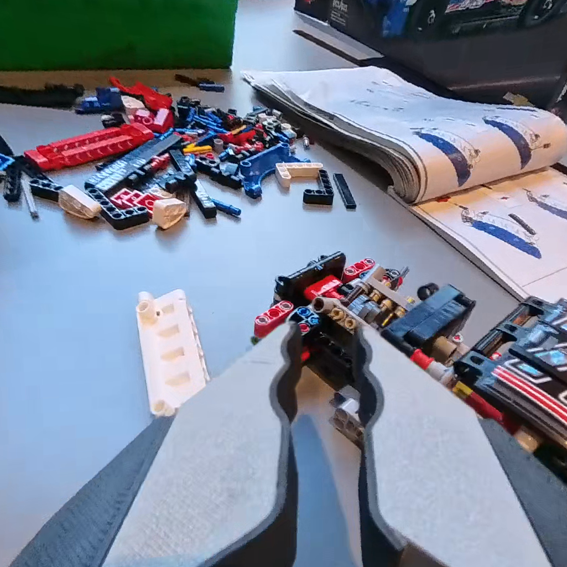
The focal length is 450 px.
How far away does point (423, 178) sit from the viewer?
34.7cm

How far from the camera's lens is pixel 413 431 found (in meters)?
0.085

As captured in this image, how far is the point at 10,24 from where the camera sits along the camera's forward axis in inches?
17.85

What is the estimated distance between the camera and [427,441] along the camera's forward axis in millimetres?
82

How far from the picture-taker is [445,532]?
0.062 m

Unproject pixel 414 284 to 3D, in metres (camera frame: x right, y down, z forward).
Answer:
(0.087, 0.002, 0.290)

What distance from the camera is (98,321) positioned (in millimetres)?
243

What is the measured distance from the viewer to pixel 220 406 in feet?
0.316

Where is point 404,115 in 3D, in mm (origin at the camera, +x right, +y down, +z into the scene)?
(116, -151, 445)

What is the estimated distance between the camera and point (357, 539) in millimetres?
159

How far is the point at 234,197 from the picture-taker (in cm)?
35.0
